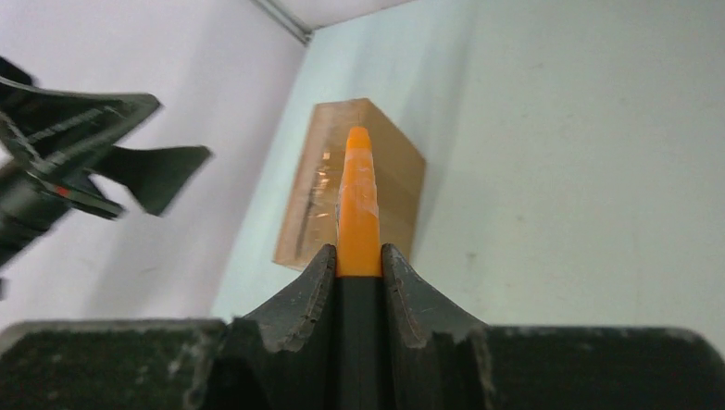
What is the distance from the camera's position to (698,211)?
1.169ft

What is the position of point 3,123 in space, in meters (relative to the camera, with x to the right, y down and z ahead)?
(-0.232, -0.053, 0.253)

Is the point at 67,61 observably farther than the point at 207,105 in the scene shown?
No

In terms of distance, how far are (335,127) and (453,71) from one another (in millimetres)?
253

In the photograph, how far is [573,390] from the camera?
31mm

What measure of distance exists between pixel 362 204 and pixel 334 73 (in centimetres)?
69.3

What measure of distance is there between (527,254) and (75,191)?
42.0cm

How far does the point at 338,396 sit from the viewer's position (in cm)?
9.0

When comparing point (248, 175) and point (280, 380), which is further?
point (248, 175)

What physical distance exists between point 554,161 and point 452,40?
276 mm

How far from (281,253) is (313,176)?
0.088 meters

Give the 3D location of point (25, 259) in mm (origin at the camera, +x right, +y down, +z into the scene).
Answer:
(-524, 85, 610)

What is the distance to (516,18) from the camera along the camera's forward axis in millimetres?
557

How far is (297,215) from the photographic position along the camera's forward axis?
1.389ft

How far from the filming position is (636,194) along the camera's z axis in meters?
0.390

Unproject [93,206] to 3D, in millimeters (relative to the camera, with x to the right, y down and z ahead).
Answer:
(-205, 1, 300)

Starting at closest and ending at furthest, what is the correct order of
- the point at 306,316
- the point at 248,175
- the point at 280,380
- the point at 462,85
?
the point at 280,380
the point at 306,316
the point at 462,85
the point at 248,175

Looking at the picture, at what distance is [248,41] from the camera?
84.5cm

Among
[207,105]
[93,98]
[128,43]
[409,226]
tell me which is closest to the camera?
[93,98]

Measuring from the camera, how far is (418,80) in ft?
2.081

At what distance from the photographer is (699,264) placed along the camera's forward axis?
1.126 ft

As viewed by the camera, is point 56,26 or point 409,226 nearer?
point 409,226

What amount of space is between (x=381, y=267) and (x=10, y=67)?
386 mm
